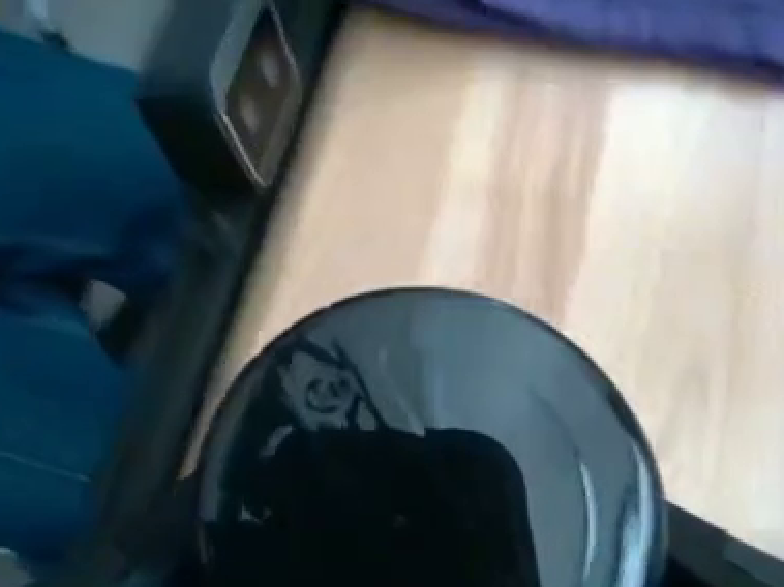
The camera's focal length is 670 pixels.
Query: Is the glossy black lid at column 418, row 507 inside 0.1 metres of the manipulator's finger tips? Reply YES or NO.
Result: YES
